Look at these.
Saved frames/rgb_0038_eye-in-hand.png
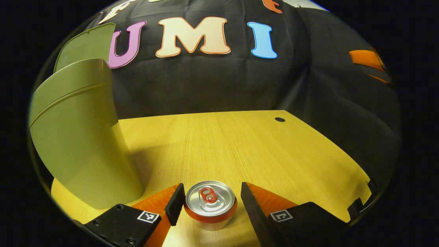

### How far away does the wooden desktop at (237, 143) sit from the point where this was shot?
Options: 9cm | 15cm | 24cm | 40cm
40cm

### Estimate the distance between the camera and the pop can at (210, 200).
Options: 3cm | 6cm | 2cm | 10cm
10cm

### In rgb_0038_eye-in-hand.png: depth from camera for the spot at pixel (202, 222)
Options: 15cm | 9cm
9cm

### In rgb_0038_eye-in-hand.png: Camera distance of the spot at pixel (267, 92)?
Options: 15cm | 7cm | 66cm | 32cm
66cm

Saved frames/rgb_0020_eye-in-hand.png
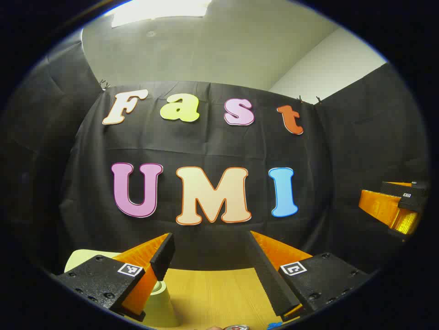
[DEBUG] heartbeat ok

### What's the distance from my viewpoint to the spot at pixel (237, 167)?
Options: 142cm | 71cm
71cm

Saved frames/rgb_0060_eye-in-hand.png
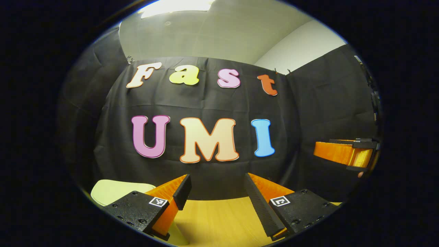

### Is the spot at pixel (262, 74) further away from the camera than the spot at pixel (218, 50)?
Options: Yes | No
No

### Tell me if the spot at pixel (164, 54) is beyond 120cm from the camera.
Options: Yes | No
Yes

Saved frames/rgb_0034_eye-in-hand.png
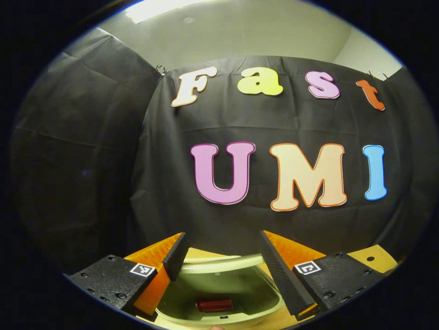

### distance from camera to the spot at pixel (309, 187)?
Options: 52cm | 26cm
52cm

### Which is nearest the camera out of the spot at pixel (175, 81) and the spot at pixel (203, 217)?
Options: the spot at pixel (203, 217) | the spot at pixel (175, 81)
the spot at pixel (203, 217)

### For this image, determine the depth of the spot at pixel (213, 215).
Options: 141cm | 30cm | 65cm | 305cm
65cm

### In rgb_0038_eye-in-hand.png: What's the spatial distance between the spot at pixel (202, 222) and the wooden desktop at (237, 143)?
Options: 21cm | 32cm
32cm

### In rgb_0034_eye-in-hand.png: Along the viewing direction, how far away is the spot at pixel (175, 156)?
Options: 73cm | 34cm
73cm

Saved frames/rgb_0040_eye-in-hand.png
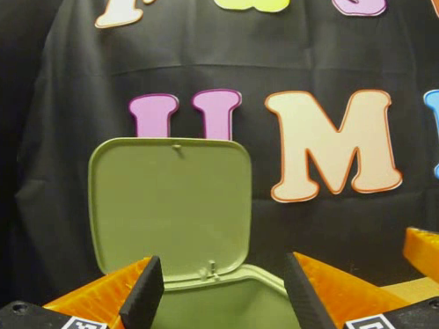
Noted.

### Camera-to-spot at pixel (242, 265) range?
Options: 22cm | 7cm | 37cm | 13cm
37cm

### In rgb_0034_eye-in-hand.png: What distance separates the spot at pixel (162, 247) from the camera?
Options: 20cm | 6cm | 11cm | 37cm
11cm

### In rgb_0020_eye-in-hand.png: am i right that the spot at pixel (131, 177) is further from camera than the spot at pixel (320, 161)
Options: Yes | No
No

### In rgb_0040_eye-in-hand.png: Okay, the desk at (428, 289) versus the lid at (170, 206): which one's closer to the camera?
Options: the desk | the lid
the lid

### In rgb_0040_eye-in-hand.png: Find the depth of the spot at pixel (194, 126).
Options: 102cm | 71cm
71cm

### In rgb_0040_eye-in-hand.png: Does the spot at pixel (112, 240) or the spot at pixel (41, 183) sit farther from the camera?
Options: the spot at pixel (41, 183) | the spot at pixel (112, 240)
the spot at pixel (41, 183)

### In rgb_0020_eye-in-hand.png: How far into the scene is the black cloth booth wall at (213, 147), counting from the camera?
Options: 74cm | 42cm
74cm

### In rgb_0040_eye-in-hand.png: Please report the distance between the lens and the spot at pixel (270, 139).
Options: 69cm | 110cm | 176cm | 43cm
69cm

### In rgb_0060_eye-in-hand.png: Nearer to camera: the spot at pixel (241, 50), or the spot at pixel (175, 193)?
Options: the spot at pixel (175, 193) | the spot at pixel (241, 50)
the spot at pixel (175, 193)

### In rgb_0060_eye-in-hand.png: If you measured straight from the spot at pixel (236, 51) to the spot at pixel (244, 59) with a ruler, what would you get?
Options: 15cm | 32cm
32cm

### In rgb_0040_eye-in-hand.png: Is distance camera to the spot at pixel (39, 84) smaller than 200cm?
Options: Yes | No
Yes

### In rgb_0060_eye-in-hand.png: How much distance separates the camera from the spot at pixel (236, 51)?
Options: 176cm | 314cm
176cm

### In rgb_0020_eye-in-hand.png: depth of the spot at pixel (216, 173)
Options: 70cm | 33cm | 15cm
70cm

